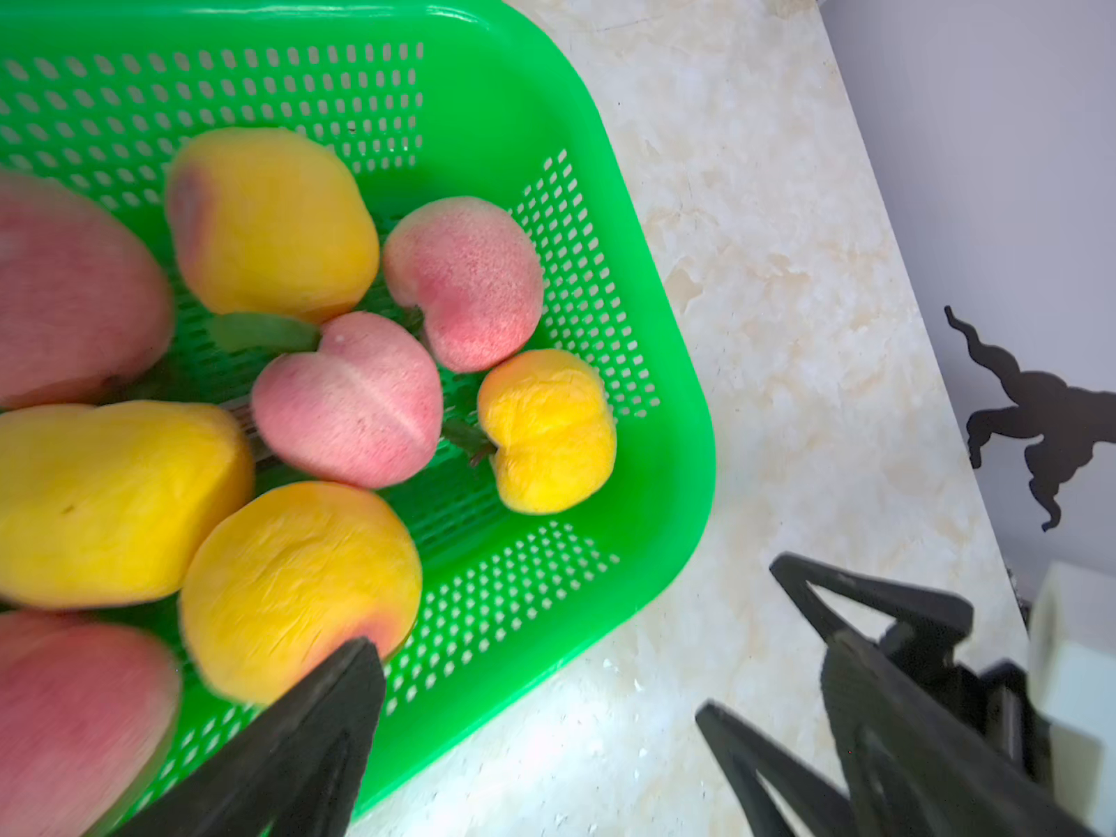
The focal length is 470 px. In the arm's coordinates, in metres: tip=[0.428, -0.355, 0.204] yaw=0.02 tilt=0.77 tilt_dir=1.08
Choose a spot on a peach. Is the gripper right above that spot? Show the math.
Peach: pixel (44, 286)
Where the gripper would land: (459, 568)
Gap right in the picture ≈ -0.137 m
Gap up in the picture ≈ 0.092 m
Picture right, in the arm's axes = (cos(yaw), sin(yaw)) = (cos(0.02), sin(0.02)) = (1.000, 0.020)
Picture up, in the arm's axes = (-sin(yaw), cos(yaw)) = (-0.020, 1.000)
Move = gap right × picture right + gap up × picture up = -0.137 × (1.000, 0.020) + 0.092 × (-0.020, 1.000) = (-0.139, 0.089) m
Goal = tip + move = (0.428, -0.355) + (-0.139, 0.089) = (0.289, -0.266) m
Length of the move = √((-0.139)² + 0.089²) = 0.165 m
Lined up (within 0.02 m)? 0.165 ≥ 0.02, so no
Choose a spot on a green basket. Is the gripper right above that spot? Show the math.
Green basket: pixel (68, 91)
Where the gripper would land: (459, 568)
Gap right in the picture ≈ -0.139 m
Gap up in the picture ≈ 0.151 m
Picture right, in the arm's axes = (cos(yaw), sin(yaw)) = (cos(0.02), sin(0.02)) = (1.000, 0.020)
Picture up, in the arm's axes = (-sin(yaw), cos(yaw)) = (-0.020, 1.000)
Move = gap right × picture right + gap up × picture up = -0.139 × (1.000, 0.020) + 0.151 × (-0.020, 1.000) = (-0.142, 0.148) m
Goal = tip + move = (0.428, -0.355) + (-0.142, 0.148) = (0.286, -0.207) m
Length of the move = √((-0.142)² + 0.148²) = 0.205 m
Lined up (within 0.02 m)? 0.205 ≥ 0.02, so no
